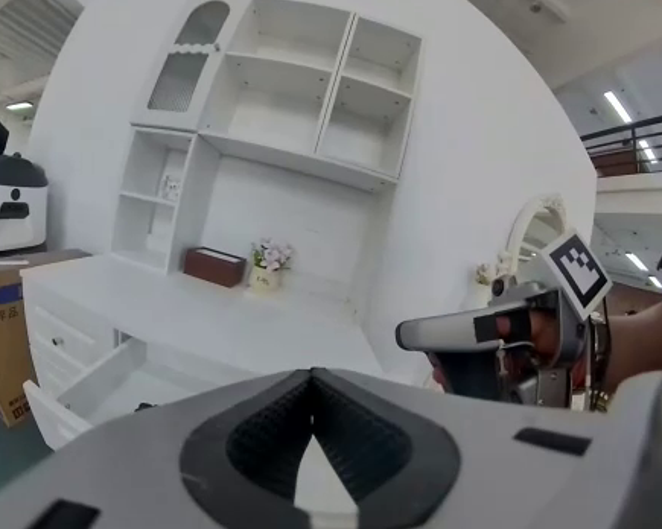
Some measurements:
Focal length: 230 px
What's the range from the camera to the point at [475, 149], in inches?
Looks like 38.0 inches.
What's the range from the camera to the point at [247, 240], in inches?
Looks like 36.1 inches.
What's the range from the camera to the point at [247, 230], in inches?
Looks like 35.9 inches.
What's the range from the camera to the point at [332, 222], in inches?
Looks like 37.4 inches.
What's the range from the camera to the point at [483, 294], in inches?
Looks like 39.0 inches.
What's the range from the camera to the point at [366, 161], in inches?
Looks like 36.1 inches.
